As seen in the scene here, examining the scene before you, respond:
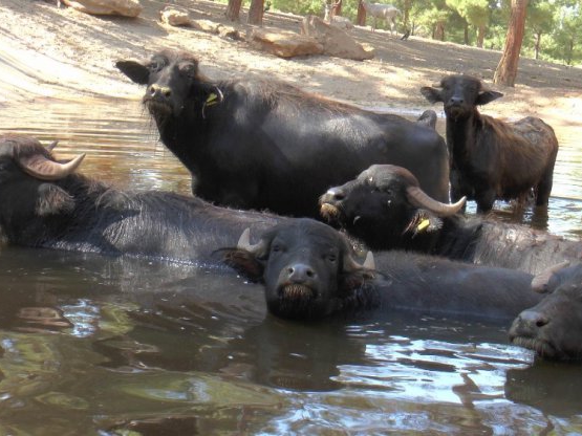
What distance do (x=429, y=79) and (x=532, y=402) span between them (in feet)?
107

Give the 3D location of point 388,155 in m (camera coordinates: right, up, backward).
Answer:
(1.03, 0.66, -10.24)

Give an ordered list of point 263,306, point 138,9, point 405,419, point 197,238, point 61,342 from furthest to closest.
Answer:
point 138,9 → point 197,238 → point 263,306 → point 61,342 → point 405,419

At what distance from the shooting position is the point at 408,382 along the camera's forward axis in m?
5.47

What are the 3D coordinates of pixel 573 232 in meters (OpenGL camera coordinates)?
(3.21, -0.16, -11.02)

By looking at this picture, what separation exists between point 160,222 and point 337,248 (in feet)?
8.00

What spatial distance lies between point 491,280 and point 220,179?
12.5 feet

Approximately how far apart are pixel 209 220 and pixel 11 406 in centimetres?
415

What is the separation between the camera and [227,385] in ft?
17.1

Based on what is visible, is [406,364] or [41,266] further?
[41,266]

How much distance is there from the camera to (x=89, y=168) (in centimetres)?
1302

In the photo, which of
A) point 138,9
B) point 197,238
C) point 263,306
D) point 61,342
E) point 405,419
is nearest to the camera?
point 405,419

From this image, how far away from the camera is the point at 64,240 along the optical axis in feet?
29.3

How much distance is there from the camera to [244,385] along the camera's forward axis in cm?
524

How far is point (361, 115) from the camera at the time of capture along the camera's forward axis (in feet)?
34.9

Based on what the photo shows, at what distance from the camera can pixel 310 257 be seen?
6.67 meters

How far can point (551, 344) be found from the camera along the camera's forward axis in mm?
5989

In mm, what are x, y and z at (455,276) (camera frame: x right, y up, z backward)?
(1268, -448, -7468)

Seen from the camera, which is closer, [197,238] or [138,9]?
[197,238]

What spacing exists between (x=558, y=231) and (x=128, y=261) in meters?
5.26

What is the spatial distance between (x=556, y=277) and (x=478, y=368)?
0.96 meters

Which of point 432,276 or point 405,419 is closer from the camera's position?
point 405,419

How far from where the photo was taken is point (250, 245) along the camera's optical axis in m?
7.15
